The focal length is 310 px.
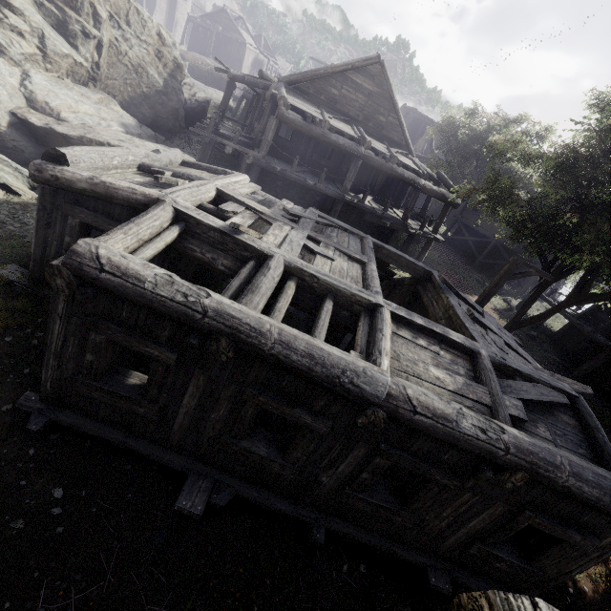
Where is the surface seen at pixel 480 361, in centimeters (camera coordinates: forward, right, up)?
(575, 330, -105)

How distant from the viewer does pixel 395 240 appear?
18.2m

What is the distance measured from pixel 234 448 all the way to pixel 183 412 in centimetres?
96

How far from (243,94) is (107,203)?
33.2 metres

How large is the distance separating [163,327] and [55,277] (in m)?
1.45

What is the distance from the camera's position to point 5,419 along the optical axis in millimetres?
4805

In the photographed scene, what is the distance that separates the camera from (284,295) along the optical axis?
17.4 ft

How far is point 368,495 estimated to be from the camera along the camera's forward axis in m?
4.97

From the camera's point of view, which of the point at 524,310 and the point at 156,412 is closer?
the point at 156,412

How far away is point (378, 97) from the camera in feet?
53.0

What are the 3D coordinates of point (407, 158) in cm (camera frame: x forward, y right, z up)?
(1805, 601, 871)

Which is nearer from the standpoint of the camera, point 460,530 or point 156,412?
point 156,412

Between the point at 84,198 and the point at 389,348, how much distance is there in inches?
247

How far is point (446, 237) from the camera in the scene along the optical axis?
104ft

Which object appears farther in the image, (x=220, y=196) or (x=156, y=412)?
(x=220, y=196)

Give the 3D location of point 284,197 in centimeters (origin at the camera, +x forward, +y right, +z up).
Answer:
(1758, -124, 623)

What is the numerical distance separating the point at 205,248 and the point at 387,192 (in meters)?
16.2

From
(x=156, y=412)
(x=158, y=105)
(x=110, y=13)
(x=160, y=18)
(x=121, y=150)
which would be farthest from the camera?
(x=160, y=18)

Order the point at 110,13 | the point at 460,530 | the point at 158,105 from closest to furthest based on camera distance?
the point at 460,530, the point at 110,13, the point at 158,105

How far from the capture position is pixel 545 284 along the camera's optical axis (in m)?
15.4

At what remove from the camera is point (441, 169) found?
1070 inches

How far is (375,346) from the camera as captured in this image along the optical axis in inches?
199

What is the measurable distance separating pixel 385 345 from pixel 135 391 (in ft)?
13.2
